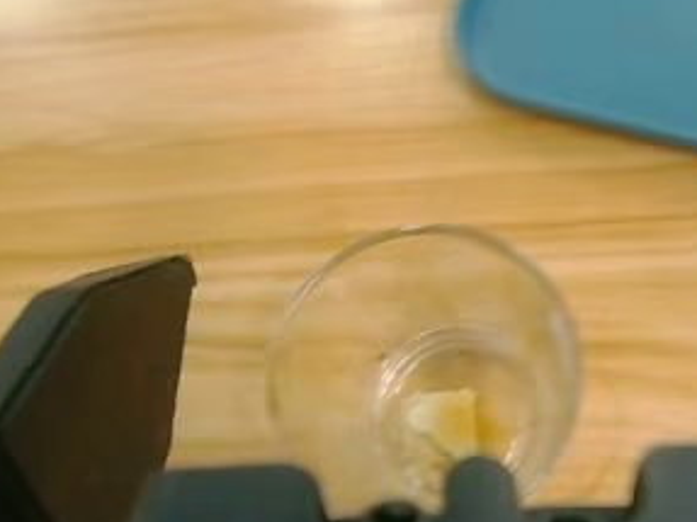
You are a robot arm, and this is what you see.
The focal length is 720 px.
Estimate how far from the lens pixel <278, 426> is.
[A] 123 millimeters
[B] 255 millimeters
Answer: [B]
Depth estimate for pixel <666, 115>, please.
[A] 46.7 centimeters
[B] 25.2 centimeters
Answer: [B]
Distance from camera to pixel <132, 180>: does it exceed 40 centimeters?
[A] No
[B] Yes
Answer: [A]
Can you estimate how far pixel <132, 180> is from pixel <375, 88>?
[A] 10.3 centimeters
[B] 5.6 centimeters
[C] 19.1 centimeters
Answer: [A]
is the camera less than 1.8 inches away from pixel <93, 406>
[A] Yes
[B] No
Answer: [B]
